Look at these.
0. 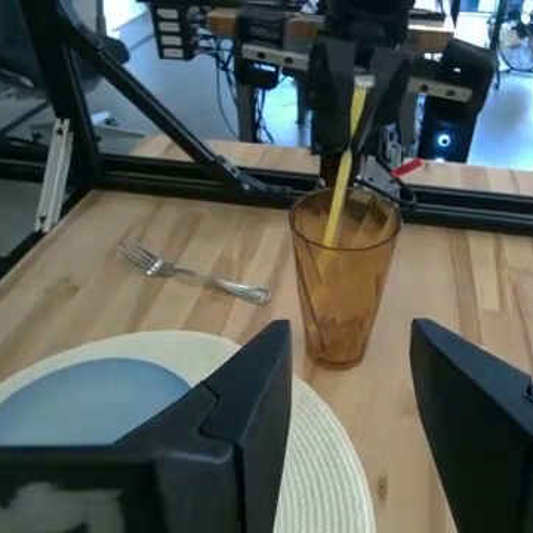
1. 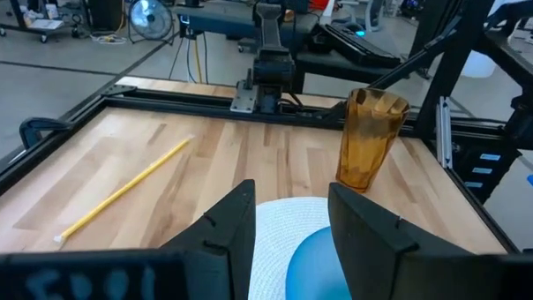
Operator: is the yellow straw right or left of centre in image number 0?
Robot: Right
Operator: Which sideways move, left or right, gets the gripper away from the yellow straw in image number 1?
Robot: Right
